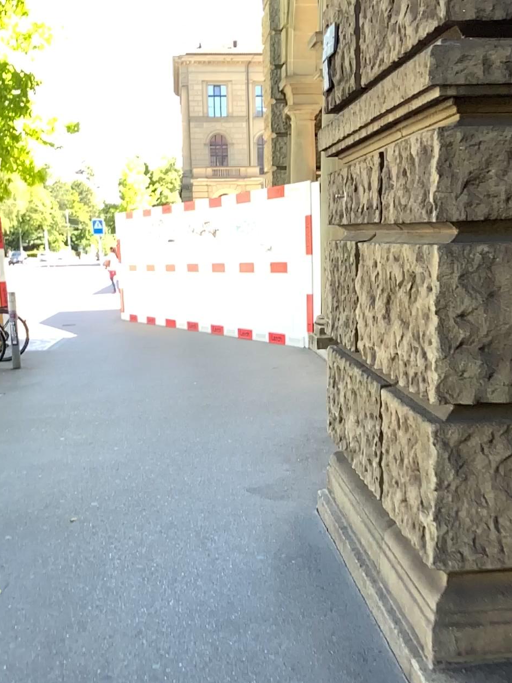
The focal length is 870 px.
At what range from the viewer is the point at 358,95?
322 centimetres

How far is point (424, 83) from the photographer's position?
2457mm

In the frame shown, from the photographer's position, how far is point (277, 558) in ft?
12.4

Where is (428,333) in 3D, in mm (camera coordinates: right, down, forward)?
(494, -24, 2501)

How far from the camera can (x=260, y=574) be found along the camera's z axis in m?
3.61

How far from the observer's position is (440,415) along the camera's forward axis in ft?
8.14

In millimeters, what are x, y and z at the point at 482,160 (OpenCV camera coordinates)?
(613, -488, 2406)

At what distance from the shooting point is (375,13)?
9.84 ft

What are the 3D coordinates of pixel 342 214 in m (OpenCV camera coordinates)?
(0.36, -0.53, 3.71)

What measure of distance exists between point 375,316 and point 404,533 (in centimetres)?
81

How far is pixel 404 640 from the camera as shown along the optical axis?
9.22 ft

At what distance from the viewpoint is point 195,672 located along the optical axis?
279 cm

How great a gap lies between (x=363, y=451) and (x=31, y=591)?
1489mm

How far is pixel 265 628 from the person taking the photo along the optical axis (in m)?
3.09
